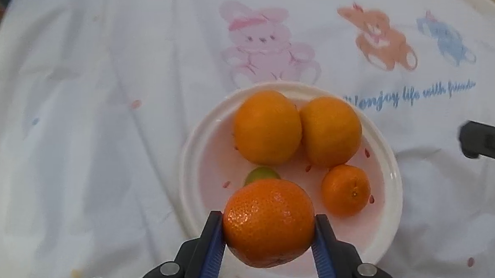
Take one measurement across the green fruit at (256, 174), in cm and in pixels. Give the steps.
Real size ≈ 2.5 cm
Endpoints: (246, 177), (275, 171)
Size in the image = √((275 - 246)² + (177 - 171)²) = 30 px
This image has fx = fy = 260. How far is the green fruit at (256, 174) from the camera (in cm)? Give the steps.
Depth = focal length · real size / size in the image = 260 · 2.5 / 30 = 21.7 cm
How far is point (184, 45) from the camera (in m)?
0.271
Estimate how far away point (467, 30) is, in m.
0.374
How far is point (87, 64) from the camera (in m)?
0.240
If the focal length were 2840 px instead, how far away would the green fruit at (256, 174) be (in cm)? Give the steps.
Depth = focal length · real size / size in the image = 2840 · 2.5 / 30 = 236.7 cm
